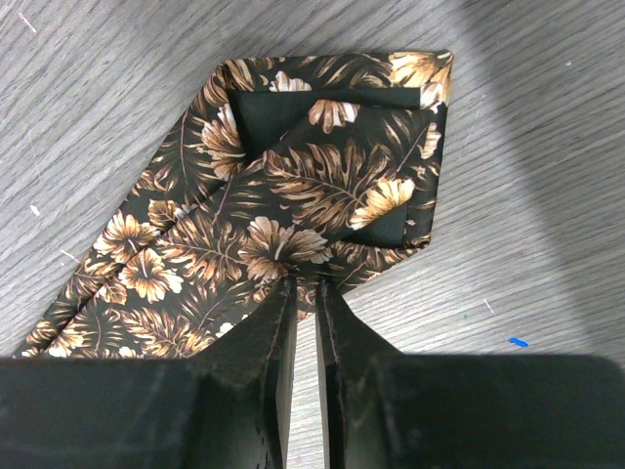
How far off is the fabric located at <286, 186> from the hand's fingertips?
That's about 4.3 centimeters.
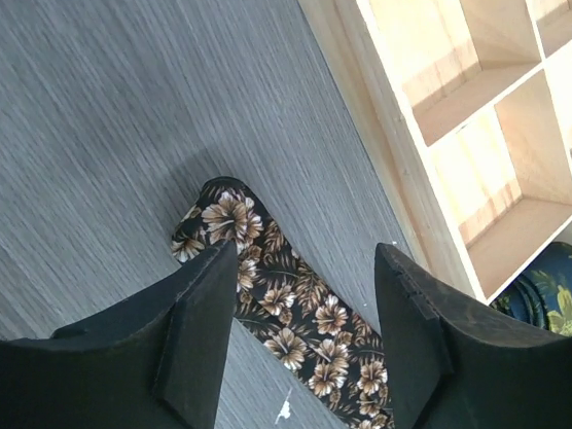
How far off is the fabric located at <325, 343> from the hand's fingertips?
That's about 14.1 centimeters.
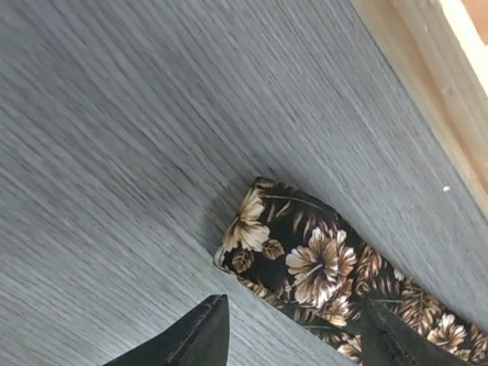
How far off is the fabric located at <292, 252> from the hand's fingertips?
That's about 3.0 centimeters.
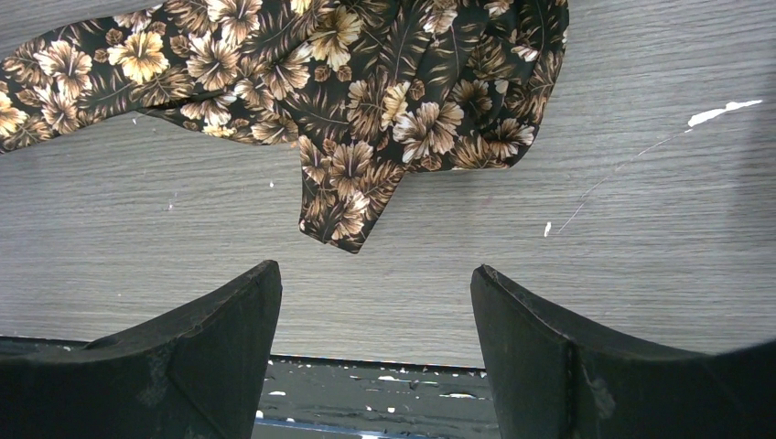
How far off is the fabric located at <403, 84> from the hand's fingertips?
That's about 7.8 centimeters.
